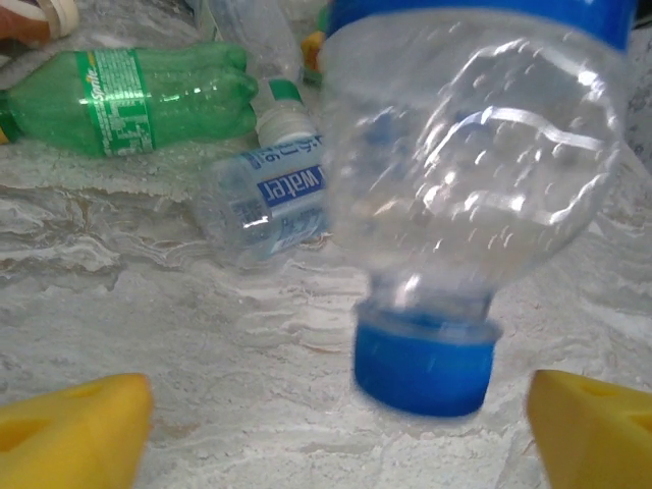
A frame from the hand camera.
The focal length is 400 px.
distance between the green bottle at 132,97 and the blue label at 271,200: 9.7 cm
distance camera to the blue cap at 426,367: 7.7 cm
the blue label at 271,200 z-depth: 22.2 cm
the spot at pixel 295,211 z-depth: 22.9 cm
